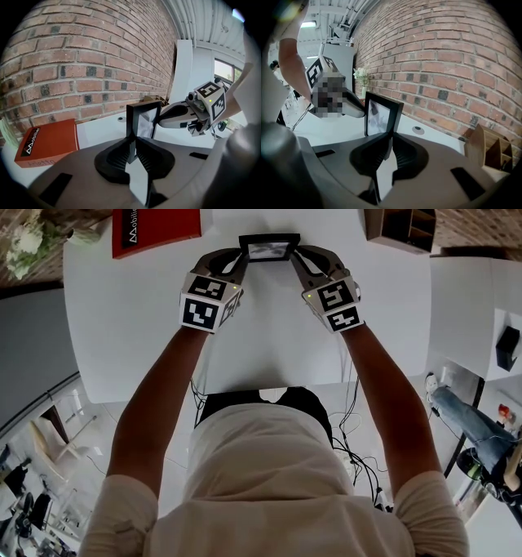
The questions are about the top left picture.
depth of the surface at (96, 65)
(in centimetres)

21.1 centimetres, roughly.

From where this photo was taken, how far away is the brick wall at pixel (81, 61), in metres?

Approximately 0.165 metres.

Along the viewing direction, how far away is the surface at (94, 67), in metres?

Roughly 0.210 metres.

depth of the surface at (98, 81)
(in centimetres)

24.2 centimetres.

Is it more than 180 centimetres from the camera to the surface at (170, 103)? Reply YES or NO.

NO

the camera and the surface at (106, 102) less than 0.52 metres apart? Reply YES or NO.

YES

